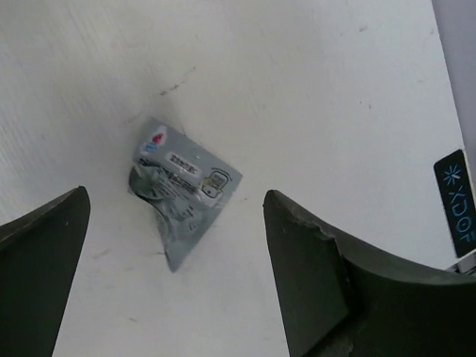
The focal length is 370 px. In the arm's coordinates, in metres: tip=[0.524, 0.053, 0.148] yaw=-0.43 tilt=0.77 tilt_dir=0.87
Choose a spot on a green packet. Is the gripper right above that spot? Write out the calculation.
Green packet: at (177, 175)
Spot straight below the gripper: (140, 155)
Error right in the picture ≈ 0.027 m
Error up in the picture ≈ -0.016 m
Picture right, in the arm's axes = (cos(yaw), sin(yaw)) = (cos(-0.43), sin(-0.43)) = (0.909, -0.417)
Picture up, in the arm's axes = (-sin(yaw), cos(yaw)) = (0.417, 0.909)
Move = error right · picture right + error up · picture up = 0.027 · (0.909, -0.417) + (-0.016) · (0.417, 0.909) = (0.018, -0.026) m
Target = tip + move = (0.524, 0.053) + (0.018, -0.026) = (0.542, 0.027) m
Distance to move = √(0.018² + (-0.026)²) = 0.032 m
Lined up (within 0.02 m)? 0.032 ≥ 0.02, so no
